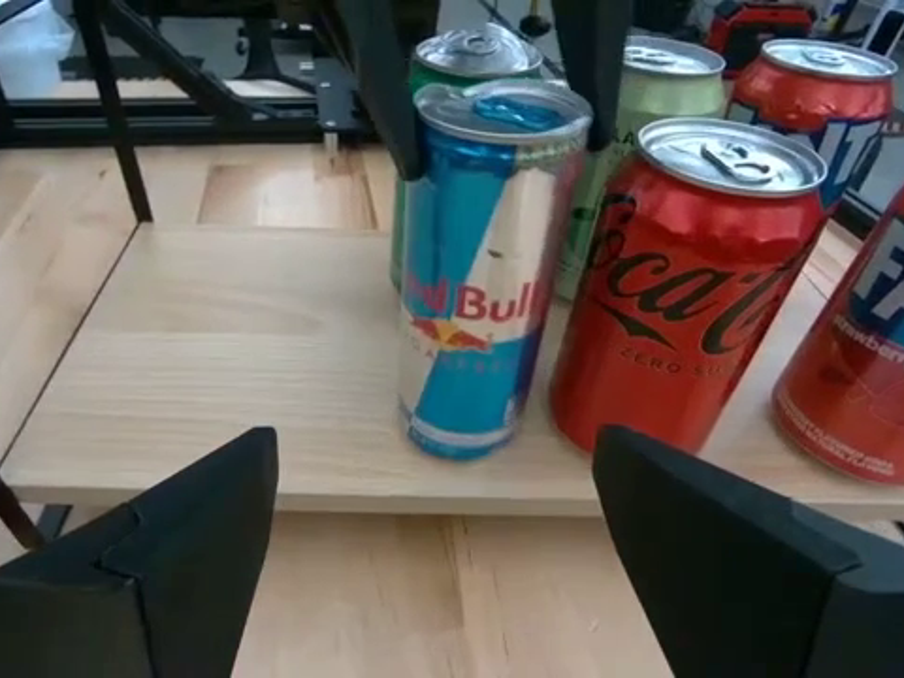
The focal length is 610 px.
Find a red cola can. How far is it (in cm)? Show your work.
Position in the image: (678, 283)
Edges: (589, 264), (773, 318)
Apparent size = √((773 − 589)² + (318 − 264)²) = 192 px
Actual size ≈ 5.9 cm
Distance from the camera = focal length × actual size ÷ apparent size = 610 × 5.9 ÷ 192 = 18.7 cm
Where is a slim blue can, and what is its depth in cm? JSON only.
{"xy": [483, 264], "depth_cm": 18.5}
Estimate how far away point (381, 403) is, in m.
0.27
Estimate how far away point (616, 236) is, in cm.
19.5
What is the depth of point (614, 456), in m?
0.10
